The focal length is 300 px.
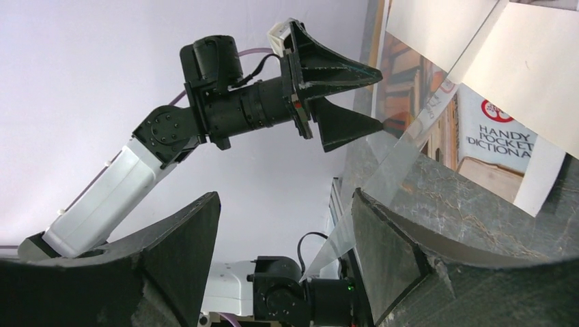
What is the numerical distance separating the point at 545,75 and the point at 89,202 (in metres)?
0.446

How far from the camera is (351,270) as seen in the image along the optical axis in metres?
0.436

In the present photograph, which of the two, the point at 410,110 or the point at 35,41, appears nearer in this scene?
the point at 410,110

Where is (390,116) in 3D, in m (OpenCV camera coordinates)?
(0.117, -0.056, 0.338)

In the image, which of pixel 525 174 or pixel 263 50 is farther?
pixel 263 50

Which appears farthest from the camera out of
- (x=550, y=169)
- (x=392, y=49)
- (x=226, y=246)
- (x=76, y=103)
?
(x=226, y=246)

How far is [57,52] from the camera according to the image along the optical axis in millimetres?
578

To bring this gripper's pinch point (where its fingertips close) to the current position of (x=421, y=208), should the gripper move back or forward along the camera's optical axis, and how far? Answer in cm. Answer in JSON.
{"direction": "forward", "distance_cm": 10.3}

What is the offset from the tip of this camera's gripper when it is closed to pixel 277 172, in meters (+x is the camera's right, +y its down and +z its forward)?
(-0.022, 0.000, 0.528)

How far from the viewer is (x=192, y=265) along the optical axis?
10.6cm

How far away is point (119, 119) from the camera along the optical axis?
0.631m

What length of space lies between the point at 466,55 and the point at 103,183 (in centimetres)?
40.0

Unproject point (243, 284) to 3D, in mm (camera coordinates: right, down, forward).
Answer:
(-59, 158, 388)

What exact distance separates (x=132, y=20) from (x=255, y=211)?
18.61 inches

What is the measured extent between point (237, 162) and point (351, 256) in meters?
0.336

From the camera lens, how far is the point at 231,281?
15.42 inches

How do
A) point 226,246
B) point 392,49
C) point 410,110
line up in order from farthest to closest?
point 226,246 > point 392,49 > point 410,110

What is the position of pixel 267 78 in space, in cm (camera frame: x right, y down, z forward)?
(-4.2, -17.3, 59.2)

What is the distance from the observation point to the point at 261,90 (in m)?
0.345

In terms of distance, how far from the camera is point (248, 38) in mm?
565

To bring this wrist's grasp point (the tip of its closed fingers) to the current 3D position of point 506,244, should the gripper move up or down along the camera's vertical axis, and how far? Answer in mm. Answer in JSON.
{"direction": "down", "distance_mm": 26}

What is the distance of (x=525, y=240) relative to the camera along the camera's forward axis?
145 mm

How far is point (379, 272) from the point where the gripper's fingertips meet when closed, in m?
0.061

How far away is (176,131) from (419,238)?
0.320 m

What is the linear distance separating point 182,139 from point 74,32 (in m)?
0.423

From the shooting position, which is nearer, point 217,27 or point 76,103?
point 217,27

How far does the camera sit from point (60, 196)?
704mm
